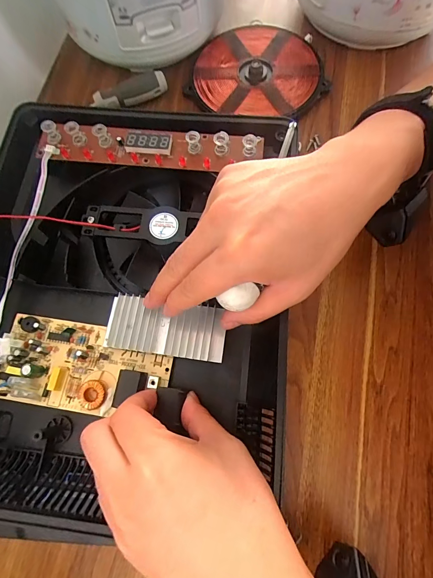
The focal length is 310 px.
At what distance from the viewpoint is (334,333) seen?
301 millimetres

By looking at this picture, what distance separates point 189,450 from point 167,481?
0.064 feet

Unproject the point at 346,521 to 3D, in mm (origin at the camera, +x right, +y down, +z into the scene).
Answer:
(108, 192, 259)

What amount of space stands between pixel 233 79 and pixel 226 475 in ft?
1.396

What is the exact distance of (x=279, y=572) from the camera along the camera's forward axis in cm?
15.0

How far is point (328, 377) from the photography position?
0.289 m

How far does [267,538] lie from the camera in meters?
0.157

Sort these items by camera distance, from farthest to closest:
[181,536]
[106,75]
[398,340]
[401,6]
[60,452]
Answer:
[106,75]
[401,6]
[398,340]
[60,452]
[181,536]

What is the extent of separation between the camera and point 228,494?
0.542 feet

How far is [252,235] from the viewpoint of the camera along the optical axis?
17.3cm

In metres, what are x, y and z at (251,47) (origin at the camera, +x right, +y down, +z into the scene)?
(0.047, -0.320, 0.416)

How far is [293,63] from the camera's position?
0.393 meters

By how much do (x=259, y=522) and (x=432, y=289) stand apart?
10.61 inches

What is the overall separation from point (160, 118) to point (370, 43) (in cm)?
29.6

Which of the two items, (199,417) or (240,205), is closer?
(240,205)

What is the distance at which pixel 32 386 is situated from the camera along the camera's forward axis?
0.259 m

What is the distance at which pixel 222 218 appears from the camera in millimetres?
180

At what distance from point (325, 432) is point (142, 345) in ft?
0.581

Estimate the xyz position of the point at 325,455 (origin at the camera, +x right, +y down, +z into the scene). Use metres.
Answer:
(0.094, 0.144, 0.272)

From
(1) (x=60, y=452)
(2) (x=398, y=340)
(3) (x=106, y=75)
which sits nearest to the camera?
(1) (x=60, y=452)

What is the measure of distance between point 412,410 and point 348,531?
0.374 feet

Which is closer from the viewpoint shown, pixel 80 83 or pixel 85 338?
pixel 85 338

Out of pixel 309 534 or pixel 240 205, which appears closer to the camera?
pixel 240 205
